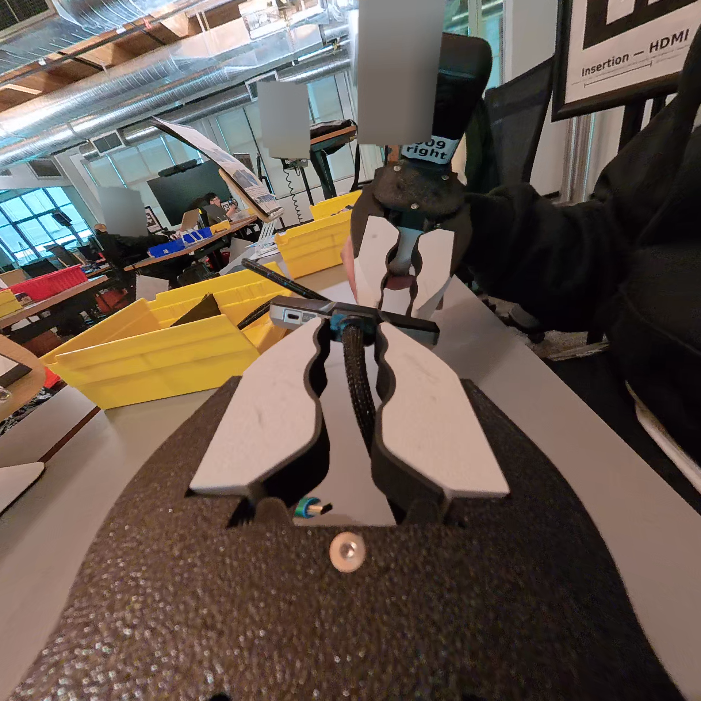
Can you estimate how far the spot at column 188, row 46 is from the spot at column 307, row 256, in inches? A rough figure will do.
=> About 226 inches apart.
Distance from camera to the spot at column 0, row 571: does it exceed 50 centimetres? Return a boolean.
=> False
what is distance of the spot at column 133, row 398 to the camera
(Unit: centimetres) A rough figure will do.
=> Looks like 42 centimetres.
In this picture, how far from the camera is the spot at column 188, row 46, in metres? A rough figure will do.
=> 4.18 metres from the camera.
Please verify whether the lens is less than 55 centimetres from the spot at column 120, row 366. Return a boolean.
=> True
